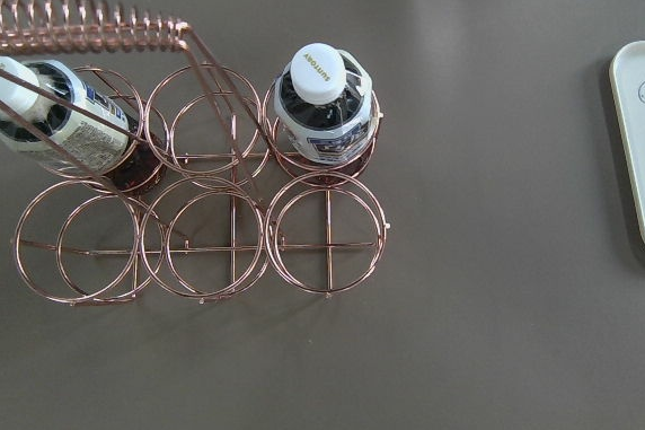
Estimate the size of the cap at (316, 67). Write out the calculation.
Physical span ~ 3.3 cm
Edge pixels: (311, 45), (325, 103)
Span in pixels = sqrt((325 - 311)**2 + (103 - 45)**2) = 60 px
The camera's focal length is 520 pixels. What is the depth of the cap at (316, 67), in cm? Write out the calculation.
Depth = focal length * physical span / span in pixels = 520 * 3.3 / 60 = 28.6 cm
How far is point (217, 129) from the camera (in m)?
0.505
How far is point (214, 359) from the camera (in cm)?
45.7
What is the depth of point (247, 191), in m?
0.489
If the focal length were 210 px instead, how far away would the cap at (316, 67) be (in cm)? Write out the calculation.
Depth = focal length * physical span / span in pixels = 210 * 3.3 / 60 = 11.6 cm
